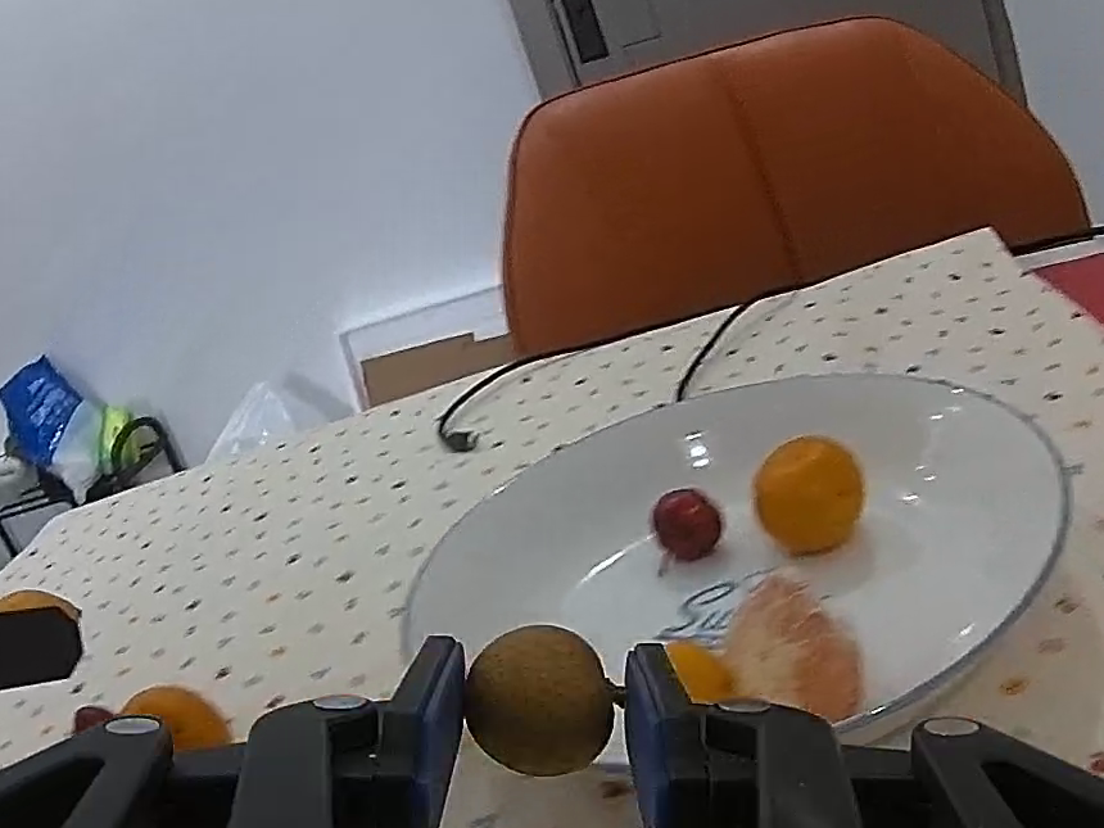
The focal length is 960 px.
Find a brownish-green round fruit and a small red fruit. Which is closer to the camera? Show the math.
Brownish-green round fruit: at (538, 698), depth: about 12.3 cm
Small red fruit: at (688, 525), depth: about 33.1 cm
Comparison: 12.3 < 33.1
Closer: brownish-green round fruit
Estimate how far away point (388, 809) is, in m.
0.093
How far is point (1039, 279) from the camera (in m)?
0.498
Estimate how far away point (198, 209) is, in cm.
183.5
